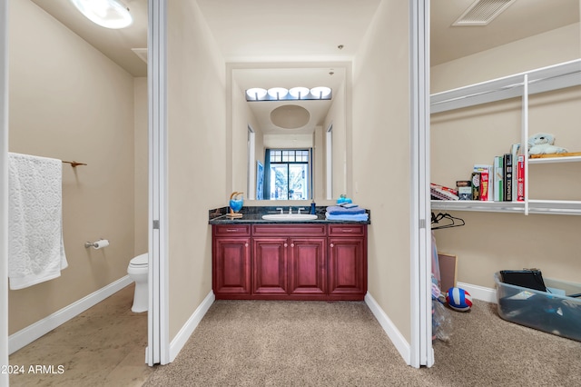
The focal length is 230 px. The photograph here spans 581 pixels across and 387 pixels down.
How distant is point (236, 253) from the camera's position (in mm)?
2385

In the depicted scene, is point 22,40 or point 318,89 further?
point 318,89

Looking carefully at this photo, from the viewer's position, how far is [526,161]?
1.85 metres

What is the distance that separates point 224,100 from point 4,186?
2391mm

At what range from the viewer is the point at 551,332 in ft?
5.83

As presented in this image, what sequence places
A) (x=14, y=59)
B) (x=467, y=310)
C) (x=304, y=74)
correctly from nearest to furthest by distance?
(x=14, y=59), (x=467, y=310), (x=304, y=74)

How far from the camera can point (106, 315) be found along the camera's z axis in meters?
2.14

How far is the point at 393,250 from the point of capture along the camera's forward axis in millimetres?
1771

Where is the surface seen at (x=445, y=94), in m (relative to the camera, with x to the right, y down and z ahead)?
(1.50, -0.97, 2.24)

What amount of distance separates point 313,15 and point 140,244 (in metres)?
3.25

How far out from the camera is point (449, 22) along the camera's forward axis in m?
2.02

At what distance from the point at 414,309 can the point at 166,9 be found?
2.52 metres

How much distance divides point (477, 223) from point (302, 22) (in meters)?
2.66

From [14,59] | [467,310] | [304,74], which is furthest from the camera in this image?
[304,74]

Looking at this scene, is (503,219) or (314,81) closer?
(503,219)

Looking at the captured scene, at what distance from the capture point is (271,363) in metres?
1.51

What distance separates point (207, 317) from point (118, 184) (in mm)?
1895

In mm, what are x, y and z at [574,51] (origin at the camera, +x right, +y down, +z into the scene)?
(2478, -1241, 2018)

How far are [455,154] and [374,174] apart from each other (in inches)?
42.8

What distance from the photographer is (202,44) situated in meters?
2.16

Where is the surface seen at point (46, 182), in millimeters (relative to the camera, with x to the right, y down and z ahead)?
(-1897, -88, 1798)

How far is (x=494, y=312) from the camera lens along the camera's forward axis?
2.11m

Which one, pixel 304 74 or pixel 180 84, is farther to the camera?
pixel 304 74
